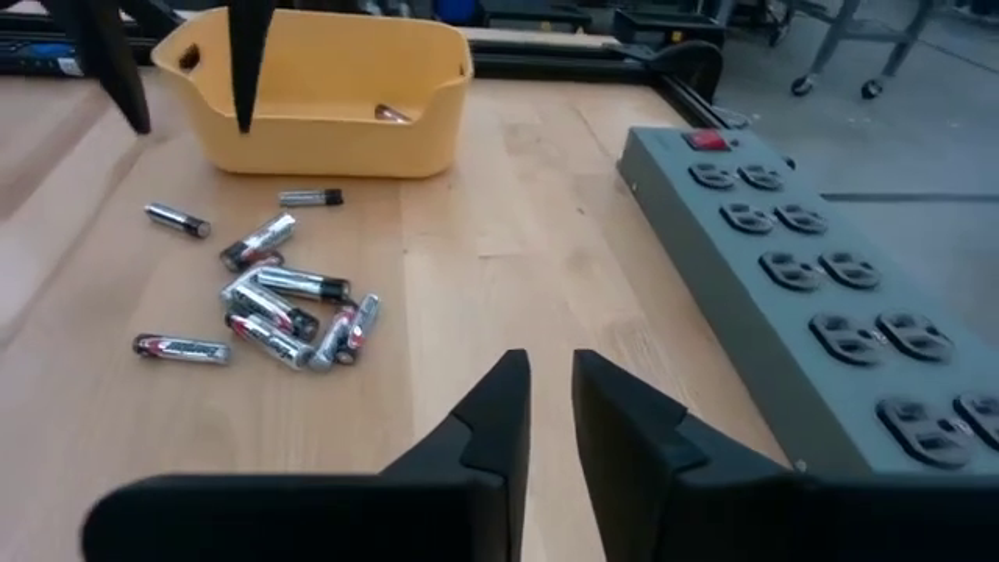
If you covered the half of the photo that does show the yellow tray located at (x=348, y=63), which half would stay visible, left or right?
Answer:
right
If only the right half of the picture were blacked out, would the silver battery located at (x=289, y=350) be mostly blacked out too?
Answer:
no
